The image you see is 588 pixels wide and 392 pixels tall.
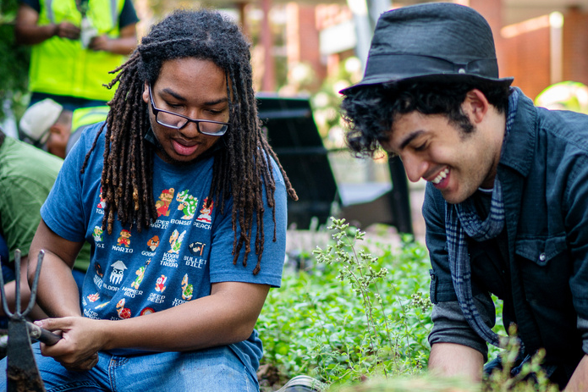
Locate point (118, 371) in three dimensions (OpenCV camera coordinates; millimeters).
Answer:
(-590, 589, 3134)

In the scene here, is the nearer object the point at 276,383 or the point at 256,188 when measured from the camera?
the point at 256,188

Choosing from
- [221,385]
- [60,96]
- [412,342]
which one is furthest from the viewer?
[60,96]

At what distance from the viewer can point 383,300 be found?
4046 mm

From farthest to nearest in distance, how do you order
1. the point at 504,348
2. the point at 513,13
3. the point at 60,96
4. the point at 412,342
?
the point at 513,13, the point at 60,96, the point at 412,342, the point at 504,348

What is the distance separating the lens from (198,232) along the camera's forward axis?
314 cm

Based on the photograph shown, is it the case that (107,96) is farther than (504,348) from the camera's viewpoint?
Yes

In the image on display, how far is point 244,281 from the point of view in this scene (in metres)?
3.04

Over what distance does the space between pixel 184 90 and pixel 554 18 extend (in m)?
20.8

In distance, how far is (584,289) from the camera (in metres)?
2.44

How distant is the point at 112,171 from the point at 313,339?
3.70 ft

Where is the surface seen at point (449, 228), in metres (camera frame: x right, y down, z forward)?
(0.48, 0.10, 2.82)

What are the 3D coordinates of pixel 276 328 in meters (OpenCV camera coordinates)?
(-0.08, 0.61, 4.23)

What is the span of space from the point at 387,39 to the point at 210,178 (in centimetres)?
97

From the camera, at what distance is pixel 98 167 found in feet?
10.8

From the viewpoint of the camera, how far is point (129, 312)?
312cm

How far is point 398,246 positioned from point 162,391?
2972 millimetres

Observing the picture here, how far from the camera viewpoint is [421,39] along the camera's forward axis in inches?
95.3

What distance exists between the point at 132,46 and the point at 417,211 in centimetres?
761

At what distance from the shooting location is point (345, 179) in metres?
15.4

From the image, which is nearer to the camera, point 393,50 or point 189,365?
point 393,50

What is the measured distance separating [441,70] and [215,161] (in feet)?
3.37

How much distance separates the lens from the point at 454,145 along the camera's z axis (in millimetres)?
2474
